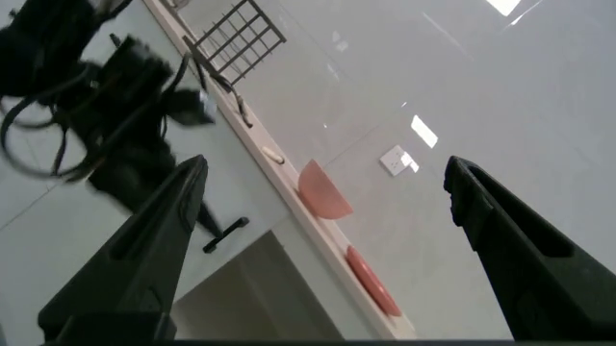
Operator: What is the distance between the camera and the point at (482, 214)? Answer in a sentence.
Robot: In camera coordinates, the point at (482, 214) has a depth of 9.9 centimeters.
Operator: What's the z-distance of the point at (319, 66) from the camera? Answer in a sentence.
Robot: The estimated depth of the point at (319, 66) from the camera is 133.3 centimeters.
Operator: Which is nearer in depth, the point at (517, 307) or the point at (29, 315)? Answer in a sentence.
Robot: Comparing the point at (517, 307) and the point at (29, 315), the smaller distance from the camera belongs to the point at (517, 307).
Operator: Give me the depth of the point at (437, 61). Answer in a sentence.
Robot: The camera depth at the point at (437, 61) is 120.3 centimeters.
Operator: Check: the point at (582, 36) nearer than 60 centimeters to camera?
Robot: No
